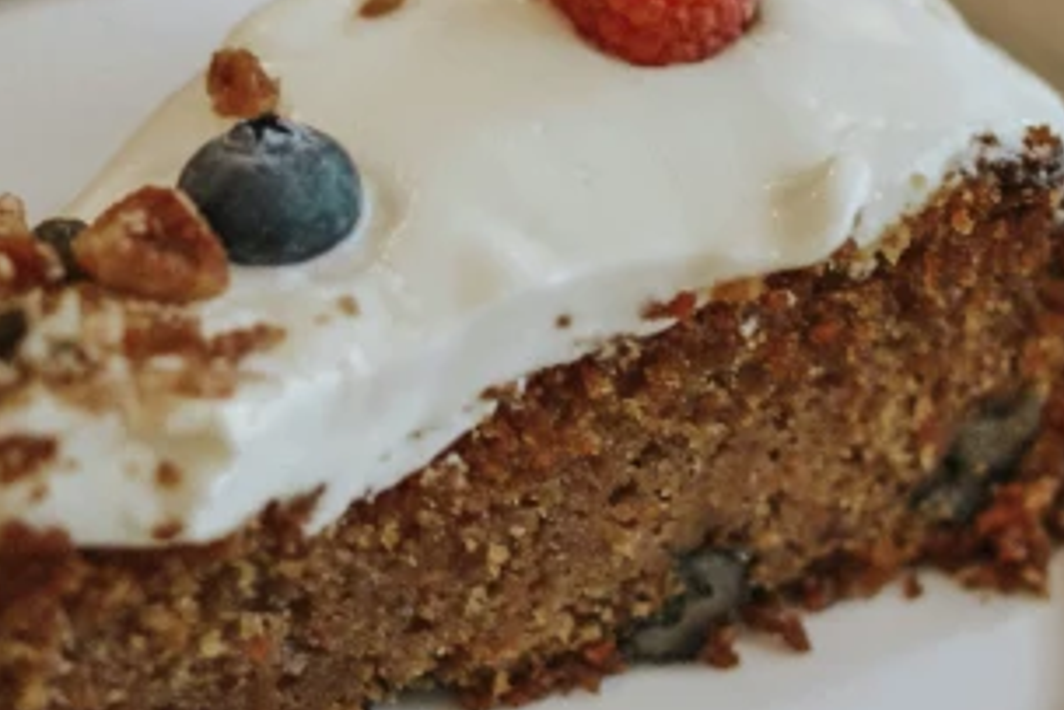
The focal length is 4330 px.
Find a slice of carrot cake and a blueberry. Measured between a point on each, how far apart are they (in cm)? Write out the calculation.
Slice of carrot cake: at (470, 355), depth ≈ 38.2 cm
Blueberry: at (274, 190), depth ≈ 37.9 cm
Difference across the image ≈ 2.3 cm
Depth difference = 38.2 − 37.9 = 0.3 cm
Distance = √(difference across the image² + depth difference²) = √(2.3² + 0.3²) = 2.3 cm
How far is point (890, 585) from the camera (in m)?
0.41
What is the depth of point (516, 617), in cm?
39.6
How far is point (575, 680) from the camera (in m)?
0.40
